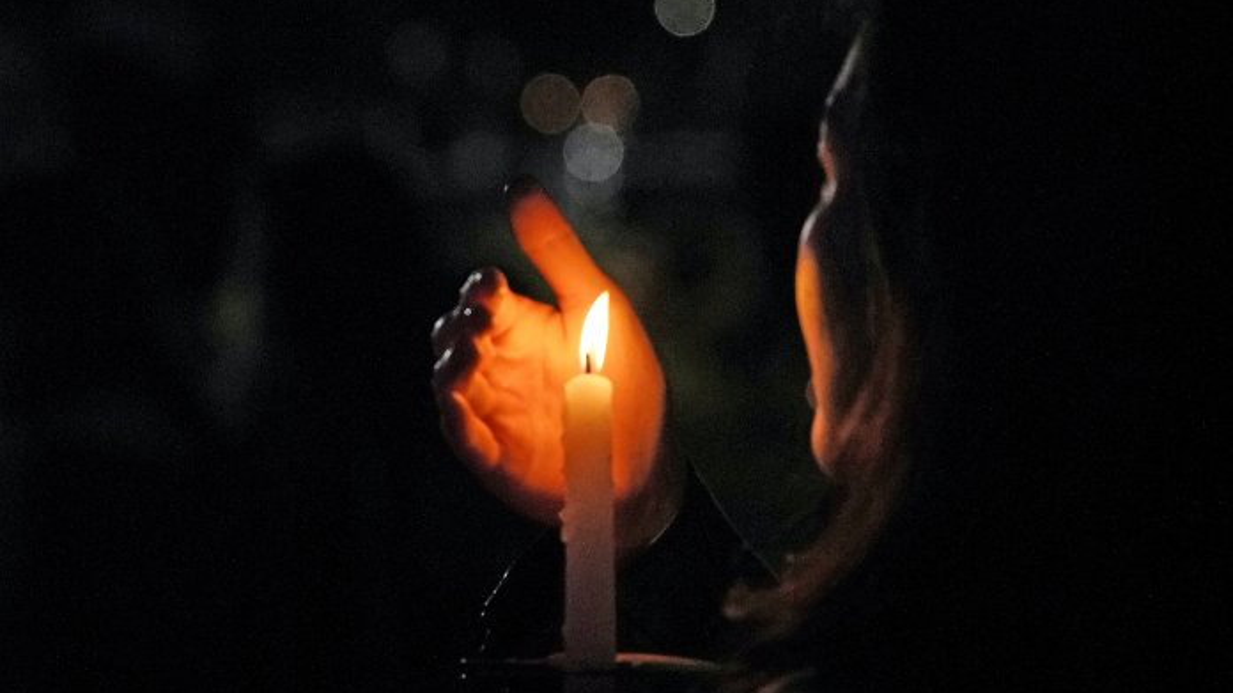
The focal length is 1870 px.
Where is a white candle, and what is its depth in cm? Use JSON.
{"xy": [590, 502], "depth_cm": 69.4}
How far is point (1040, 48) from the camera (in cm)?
77.5
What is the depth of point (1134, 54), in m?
0.773
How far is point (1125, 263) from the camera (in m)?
0.772
